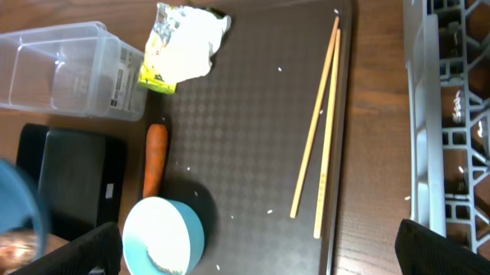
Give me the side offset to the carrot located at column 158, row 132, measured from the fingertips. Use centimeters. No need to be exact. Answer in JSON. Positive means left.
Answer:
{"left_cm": 15}
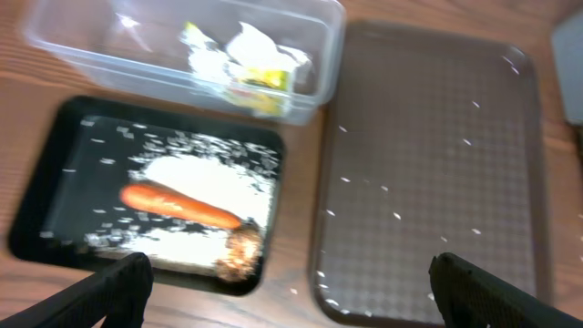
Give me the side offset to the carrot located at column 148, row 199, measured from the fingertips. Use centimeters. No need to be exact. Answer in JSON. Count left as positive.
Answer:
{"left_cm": 16}
